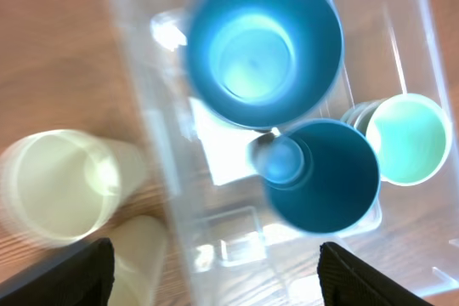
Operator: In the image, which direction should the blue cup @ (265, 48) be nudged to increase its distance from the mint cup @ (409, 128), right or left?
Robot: left
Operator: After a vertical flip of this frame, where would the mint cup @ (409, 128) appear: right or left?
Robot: right
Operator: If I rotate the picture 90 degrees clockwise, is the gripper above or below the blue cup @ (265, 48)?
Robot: above
